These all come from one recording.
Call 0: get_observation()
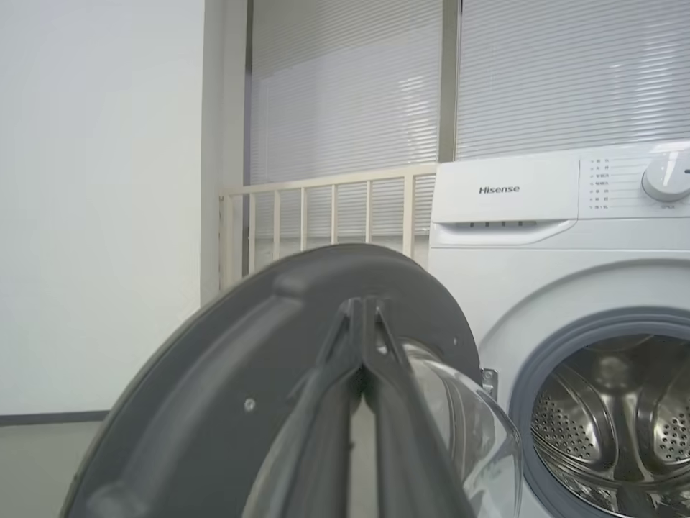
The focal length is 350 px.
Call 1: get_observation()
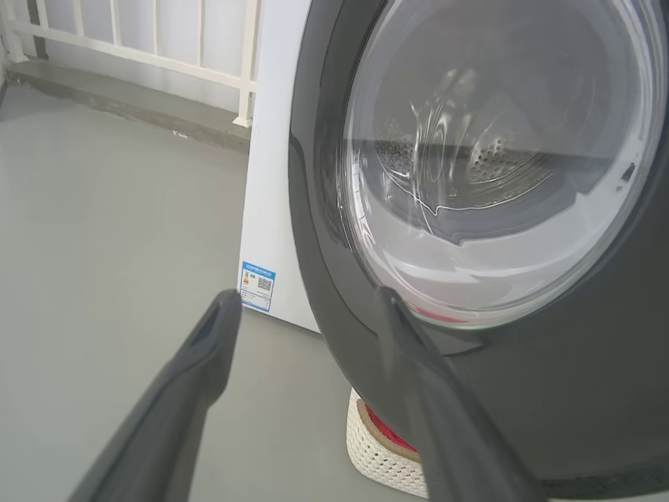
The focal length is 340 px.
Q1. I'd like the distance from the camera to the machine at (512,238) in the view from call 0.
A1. Depth: 48.8 centimeters.

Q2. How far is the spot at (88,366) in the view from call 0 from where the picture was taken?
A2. Depth: 105.9 centimeters.

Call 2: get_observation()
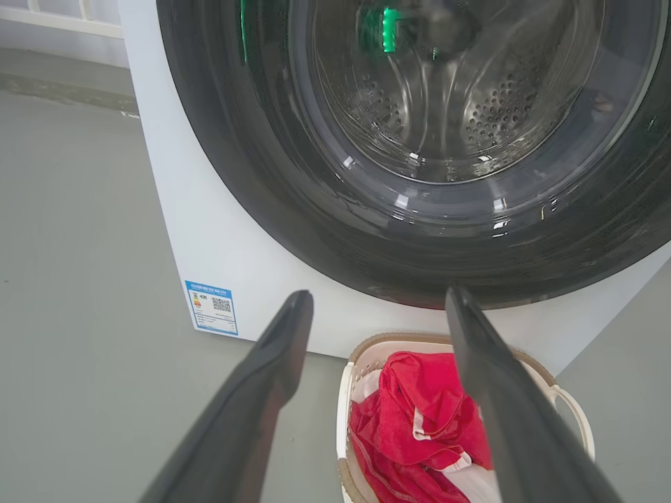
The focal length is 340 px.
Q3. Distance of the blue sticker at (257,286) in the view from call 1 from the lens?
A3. Somewhere near 66.4 centimeters.

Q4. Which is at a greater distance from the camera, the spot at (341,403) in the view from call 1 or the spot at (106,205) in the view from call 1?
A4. The spot at (106,205) in the view from call 1, I'd say.

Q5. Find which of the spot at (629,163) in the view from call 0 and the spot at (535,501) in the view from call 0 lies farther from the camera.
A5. It would be the spot at (535,501) in the view from call 0.

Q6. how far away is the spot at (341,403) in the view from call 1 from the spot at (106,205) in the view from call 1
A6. Estimated: 81.0 centimeters.

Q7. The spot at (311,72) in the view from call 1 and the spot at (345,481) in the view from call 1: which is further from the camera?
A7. the spot at (345,481) in the view from call 1

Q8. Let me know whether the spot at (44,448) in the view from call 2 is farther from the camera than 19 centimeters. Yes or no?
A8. Yes.

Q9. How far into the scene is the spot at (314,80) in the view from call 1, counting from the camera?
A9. The depth is 40.4 centimeters.

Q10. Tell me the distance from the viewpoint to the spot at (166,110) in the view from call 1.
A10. Roughly 124.7 centimeters.

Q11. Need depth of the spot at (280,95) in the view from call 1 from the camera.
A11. Depth: 46.2 centimeters.

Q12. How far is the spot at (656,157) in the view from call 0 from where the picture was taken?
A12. 38.5 centimeters.

